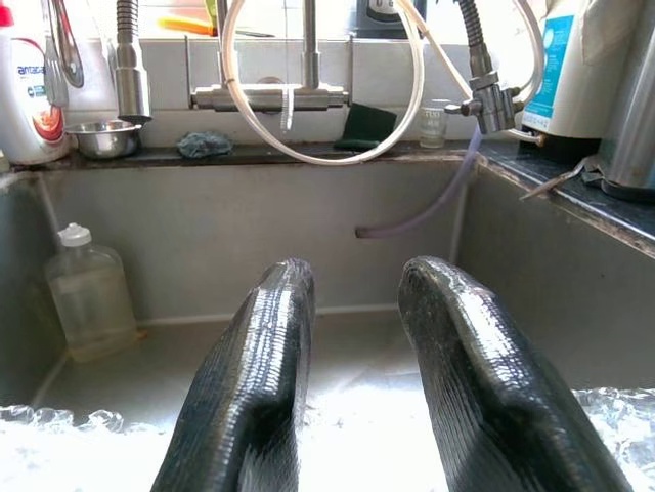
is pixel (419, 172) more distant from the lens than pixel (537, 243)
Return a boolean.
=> True
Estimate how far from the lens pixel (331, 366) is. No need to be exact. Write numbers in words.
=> Fifty centimetres.
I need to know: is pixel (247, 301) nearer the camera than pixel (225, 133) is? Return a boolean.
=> True
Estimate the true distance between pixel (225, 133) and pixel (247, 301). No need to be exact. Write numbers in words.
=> Forty-seven centimetres.
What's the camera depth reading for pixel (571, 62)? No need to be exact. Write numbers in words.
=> Forty-one centimetres.
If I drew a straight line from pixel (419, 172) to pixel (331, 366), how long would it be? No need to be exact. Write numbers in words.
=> Twenty-seven centimetres.
